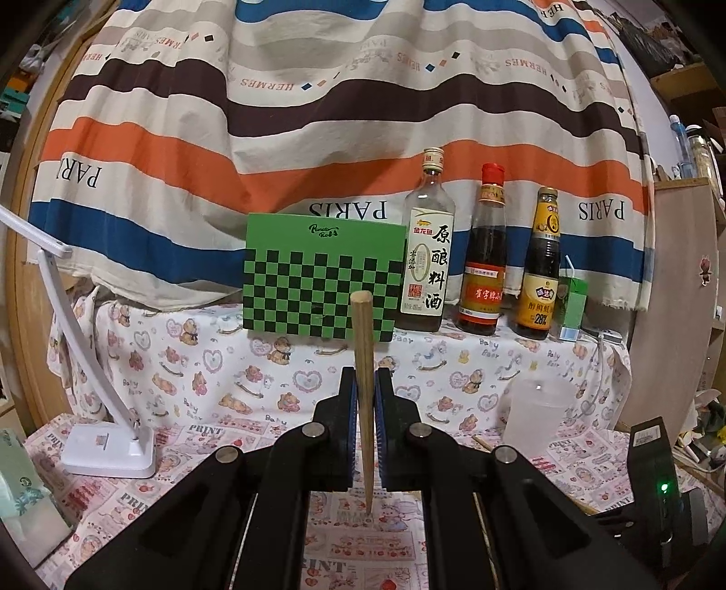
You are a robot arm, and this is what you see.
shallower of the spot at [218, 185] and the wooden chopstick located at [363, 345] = wooden chopstick located at [363, 345]
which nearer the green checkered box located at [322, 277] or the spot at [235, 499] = spot at [235, 499]
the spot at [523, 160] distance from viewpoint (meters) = 0.347
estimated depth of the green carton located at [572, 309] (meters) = 0.367
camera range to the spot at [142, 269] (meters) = 0.289
